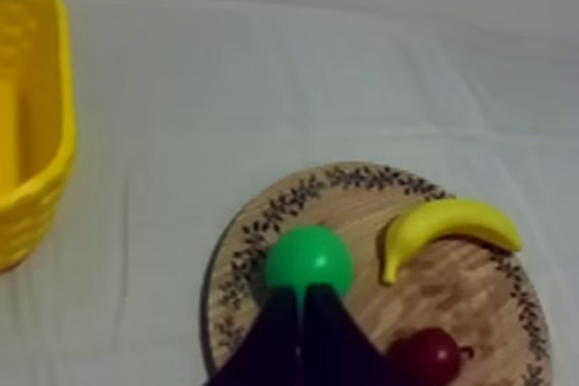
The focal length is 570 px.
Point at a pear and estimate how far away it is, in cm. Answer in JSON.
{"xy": [307, 260], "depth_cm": 41.0}
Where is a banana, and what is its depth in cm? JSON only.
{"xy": [446, 227], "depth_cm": 51.0}
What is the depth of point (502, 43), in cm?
84.4
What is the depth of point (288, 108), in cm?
59.2
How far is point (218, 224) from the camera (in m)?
0.480
